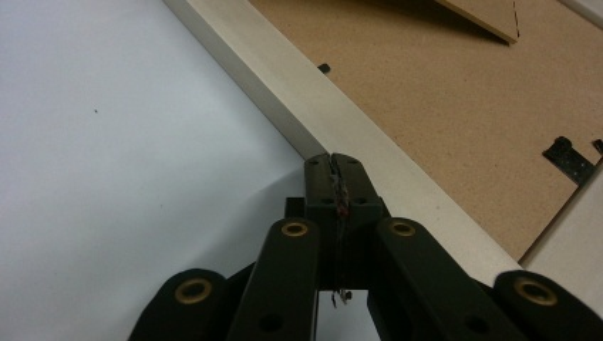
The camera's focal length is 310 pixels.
Q: quick check: point x=120, y=182 or point x=316, y=34 closer to cam?
A: point x=120, y=182
Q: Does point x=226, y=175 or point x=552, y=165 sit farther from the camera?
A: point x=552, y=165
Q: Estimate the camera's range to point x=451, y=191. (in cm) Digits only.
A: 15.5
Q: Along the viewing direction, how far away is point x=566, y=257 (cm)? Digits only.
A: 14.1
Q: Give the depth of point x=141, y=145 relative to the camera. (in cm) Digits only.
A: 12.9
Q: In three-dimensional space, how far apart are point x=552, y=165 and point x=316, y=34 (cm)? Digits only.
A: 16.3
